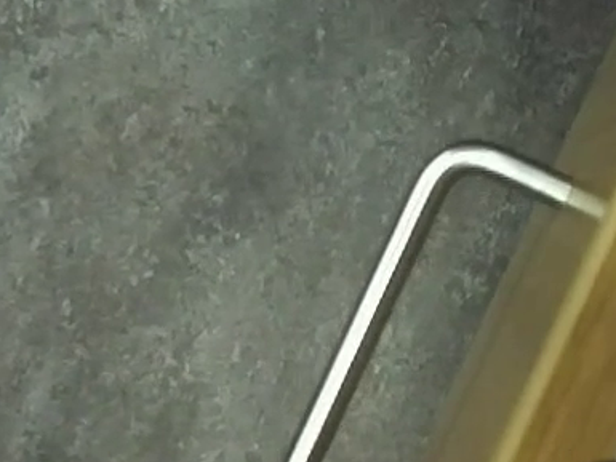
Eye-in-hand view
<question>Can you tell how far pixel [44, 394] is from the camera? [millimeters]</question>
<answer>1065 millimeters</answer>
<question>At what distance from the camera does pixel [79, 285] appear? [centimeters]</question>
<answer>105.5 centimeters</answer>
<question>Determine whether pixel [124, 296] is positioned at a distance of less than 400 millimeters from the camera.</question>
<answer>No</answer>
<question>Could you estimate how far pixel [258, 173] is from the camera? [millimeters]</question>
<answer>1024 millimeters</answer>
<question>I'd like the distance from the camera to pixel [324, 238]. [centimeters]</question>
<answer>101.7 centimeters</answer>
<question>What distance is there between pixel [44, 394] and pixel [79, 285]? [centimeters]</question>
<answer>9.8 centimeters</answer>
